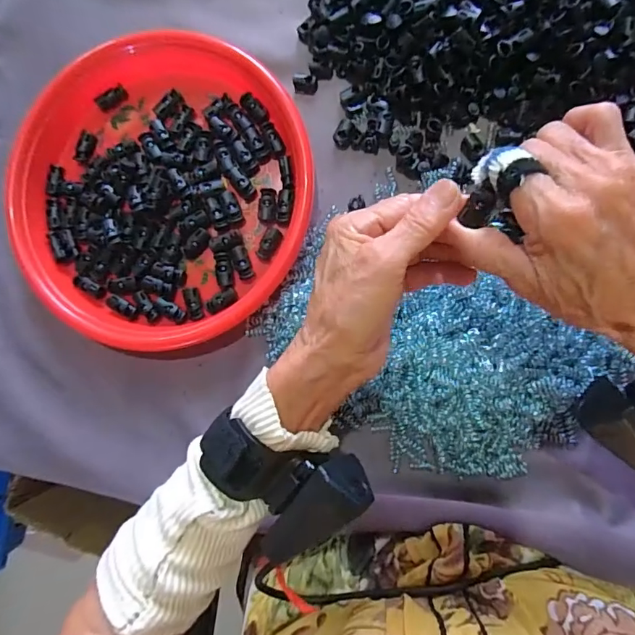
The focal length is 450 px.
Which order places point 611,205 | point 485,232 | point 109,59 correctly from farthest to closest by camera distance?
point 109,59 > point 485,232 > point 611,205

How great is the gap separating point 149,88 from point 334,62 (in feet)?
0.542

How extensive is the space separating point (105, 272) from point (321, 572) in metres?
0.293

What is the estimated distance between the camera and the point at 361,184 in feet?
1.210

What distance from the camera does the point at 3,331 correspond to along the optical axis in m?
0.418

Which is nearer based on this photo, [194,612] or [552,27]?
[194,612]

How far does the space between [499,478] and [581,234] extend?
221 mm

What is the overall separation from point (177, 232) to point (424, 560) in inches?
12.17

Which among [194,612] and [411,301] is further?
[411,301]

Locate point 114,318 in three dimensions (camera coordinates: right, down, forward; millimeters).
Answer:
(-172, 0, 392)

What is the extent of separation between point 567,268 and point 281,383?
0.150 meters

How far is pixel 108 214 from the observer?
0.388 m

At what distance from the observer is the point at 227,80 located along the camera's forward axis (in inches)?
14.89

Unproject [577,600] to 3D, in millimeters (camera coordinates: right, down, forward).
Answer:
(145, 157, 252)

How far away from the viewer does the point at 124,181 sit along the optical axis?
1.269 ft

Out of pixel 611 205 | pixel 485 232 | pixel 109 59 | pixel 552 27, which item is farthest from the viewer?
pixel 109 59

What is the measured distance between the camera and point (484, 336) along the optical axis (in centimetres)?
32.3

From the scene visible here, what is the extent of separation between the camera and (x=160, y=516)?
260 mm

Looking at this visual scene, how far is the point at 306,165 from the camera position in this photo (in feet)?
1.146

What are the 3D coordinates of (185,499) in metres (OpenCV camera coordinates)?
(-0.071, 0.098, 0.253)

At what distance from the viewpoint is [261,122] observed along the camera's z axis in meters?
0.375

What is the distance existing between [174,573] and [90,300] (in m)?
0.239

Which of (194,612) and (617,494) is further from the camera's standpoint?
(617,494)
